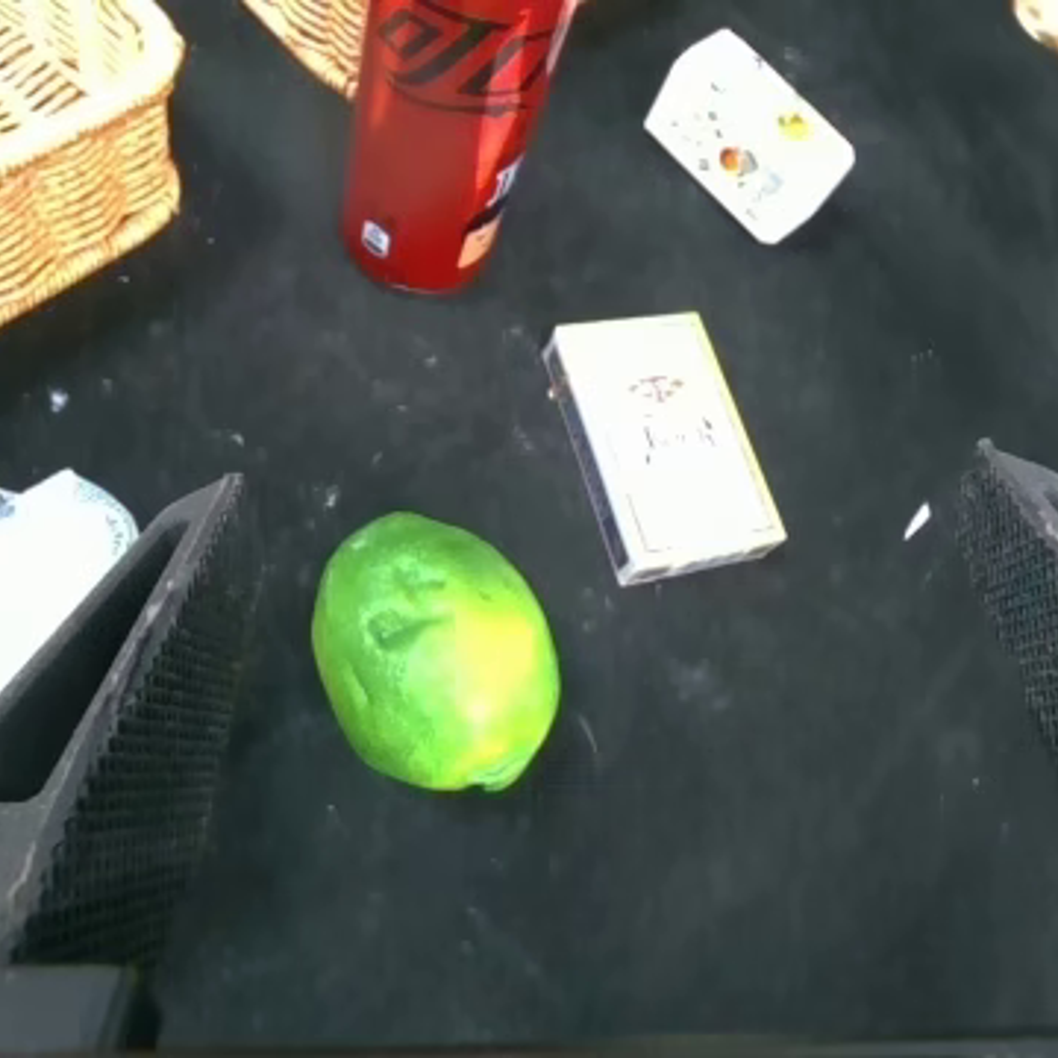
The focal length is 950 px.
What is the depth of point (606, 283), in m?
0.385
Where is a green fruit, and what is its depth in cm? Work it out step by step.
Pixel: (436, 650)
Opposite edges: (434, 521), (434, 789)
Apparent span = 789 - 521 = 268 px
Physical span ≈ 7.3 cm
Distance from the camera = focal length × physical span / apparent span = 950 × 7.3 / 268 = 25.9 cm
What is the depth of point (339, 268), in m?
0.351
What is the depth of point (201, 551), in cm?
10.1
